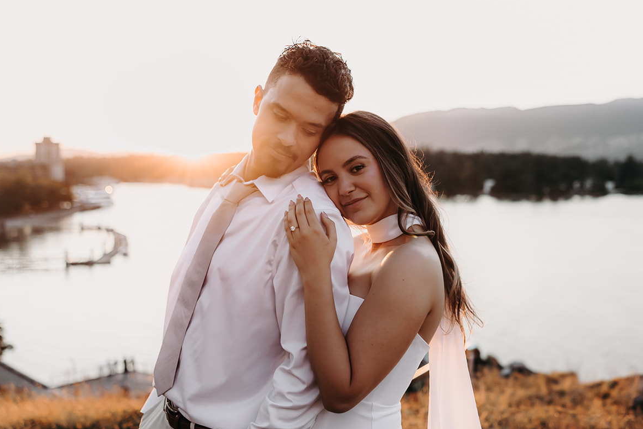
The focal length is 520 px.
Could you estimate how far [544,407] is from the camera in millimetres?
6390

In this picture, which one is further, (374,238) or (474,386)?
(474,386)

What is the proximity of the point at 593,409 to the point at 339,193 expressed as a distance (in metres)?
6.01

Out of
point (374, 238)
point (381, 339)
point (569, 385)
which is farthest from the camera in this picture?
point (569, 385)

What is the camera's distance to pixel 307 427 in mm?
1466

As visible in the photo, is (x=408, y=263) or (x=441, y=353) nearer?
(x=408, y=263)

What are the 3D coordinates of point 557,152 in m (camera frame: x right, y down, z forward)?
(32.77, -8.66, 73.00)

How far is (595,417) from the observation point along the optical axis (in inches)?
213

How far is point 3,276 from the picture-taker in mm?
50734

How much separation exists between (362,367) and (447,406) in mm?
846

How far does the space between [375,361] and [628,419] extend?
5247 millimetres

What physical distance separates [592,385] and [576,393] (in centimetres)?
209

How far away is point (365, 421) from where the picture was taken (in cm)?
157

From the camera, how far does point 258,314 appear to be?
1.47 metres

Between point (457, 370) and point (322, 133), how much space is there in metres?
1.07

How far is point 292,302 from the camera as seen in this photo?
144 centimetres

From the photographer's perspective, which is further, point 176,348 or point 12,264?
point 12,264

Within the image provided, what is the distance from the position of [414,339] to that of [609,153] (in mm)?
84804

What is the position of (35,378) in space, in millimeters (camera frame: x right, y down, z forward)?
(-13714, 7879, 25065)

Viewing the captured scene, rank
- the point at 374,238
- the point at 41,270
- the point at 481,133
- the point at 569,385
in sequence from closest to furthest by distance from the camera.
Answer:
the point at 374,238 → the point at 569,385 → the point at 41,270 → the point at 481,133

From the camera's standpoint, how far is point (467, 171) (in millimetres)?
66273

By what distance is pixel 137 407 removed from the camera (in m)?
5.40

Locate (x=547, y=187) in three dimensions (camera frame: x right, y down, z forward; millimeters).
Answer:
(30582, -3679, 70754)
